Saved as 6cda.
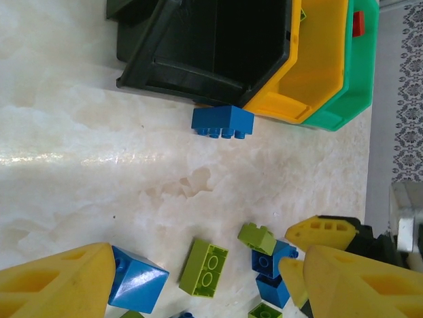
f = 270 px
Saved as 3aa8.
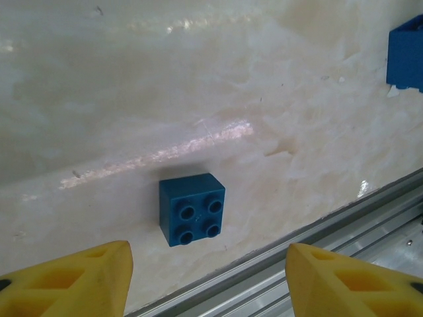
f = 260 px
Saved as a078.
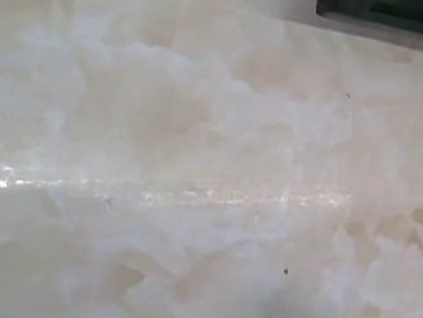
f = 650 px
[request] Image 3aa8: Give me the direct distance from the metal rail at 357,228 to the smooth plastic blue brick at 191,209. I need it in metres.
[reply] 0.214 m
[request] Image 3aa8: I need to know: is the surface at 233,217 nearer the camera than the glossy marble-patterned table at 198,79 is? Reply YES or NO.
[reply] NO
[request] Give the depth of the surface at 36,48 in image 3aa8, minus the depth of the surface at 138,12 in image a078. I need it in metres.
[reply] -0.122 m
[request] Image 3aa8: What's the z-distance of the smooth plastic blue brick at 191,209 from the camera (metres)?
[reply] 0.135 m
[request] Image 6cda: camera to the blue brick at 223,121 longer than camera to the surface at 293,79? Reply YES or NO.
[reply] NO
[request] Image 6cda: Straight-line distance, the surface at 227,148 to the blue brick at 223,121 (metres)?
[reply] 0.071 m
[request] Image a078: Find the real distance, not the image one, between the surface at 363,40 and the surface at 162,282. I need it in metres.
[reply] 0.125 m
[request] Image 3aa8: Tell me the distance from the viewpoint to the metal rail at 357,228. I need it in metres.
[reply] 0.267 m
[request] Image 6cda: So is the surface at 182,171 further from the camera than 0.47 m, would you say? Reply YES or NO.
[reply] NO
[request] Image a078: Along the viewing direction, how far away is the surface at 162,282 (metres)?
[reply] 0.226 m
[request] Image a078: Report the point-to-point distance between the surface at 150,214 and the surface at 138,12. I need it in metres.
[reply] 0.068 m
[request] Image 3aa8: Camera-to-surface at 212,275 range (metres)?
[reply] 0.196 m
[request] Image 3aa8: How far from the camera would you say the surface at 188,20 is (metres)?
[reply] 0.117 m
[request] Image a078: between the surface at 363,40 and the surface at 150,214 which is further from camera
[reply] the surface at 363,40
